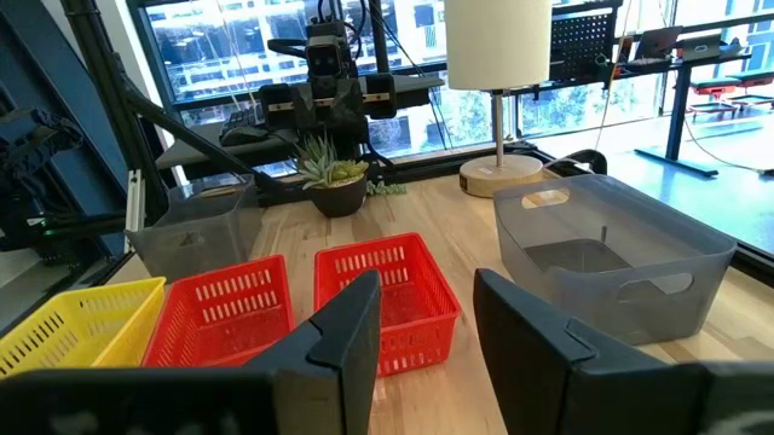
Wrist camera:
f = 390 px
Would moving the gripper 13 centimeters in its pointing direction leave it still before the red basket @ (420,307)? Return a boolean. True
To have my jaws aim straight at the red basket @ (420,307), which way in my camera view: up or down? Down
